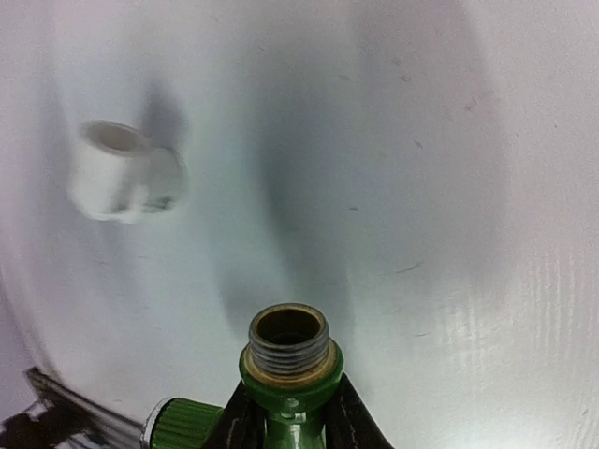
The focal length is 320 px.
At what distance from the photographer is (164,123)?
0.165 meters

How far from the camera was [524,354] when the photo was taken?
0.360 ft

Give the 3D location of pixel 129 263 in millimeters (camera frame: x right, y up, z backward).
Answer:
(-116, -28, -210)

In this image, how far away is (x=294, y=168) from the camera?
0.138m

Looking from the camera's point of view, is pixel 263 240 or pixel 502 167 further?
pixel 263 240

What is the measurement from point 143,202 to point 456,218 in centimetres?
13.7

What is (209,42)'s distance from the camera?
0.141 metres

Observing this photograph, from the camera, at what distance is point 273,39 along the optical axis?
0.127m

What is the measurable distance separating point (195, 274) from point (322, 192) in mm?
93

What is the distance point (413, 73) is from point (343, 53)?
0.095 feet

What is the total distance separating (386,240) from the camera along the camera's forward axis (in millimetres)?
128

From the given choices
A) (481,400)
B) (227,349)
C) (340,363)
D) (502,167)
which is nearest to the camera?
(340,363)

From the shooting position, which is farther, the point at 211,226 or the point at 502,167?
the point at 211,226

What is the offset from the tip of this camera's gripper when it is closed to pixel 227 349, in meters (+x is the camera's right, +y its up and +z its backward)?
(-0.042, -0.025, -0.091)

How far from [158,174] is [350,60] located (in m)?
0.108

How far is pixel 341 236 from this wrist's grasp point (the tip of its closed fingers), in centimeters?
6.5

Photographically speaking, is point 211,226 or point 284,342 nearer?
point 284,342

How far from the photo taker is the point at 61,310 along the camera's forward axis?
30.9 centimetres

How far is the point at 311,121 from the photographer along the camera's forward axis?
12.9cm

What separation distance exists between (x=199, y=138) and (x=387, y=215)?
3.90 inches

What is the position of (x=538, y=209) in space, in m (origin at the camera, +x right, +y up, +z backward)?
(0.093, 0.006, -0.097)

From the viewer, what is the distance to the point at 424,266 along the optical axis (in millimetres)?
123

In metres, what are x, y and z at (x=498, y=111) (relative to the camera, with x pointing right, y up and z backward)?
(0.075, 0.041, -0.097)

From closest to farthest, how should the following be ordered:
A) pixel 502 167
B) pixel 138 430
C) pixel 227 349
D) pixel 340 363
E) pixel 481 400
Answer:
pixel 340 363, pixel 502 167, pixel 481 400, pixel 227 349, pixel 138 430

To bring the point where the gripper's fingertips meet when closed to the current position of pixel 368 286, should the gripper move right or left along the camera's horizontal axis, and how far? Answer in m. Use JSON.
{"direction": "right", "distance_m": 0.030}

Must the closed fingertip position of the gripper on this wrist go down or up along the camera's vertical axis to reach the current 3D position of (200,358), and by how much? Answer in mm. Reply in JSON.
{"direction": "down", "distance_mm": 40}

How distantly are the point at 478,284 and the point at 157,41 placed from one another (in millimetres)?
205
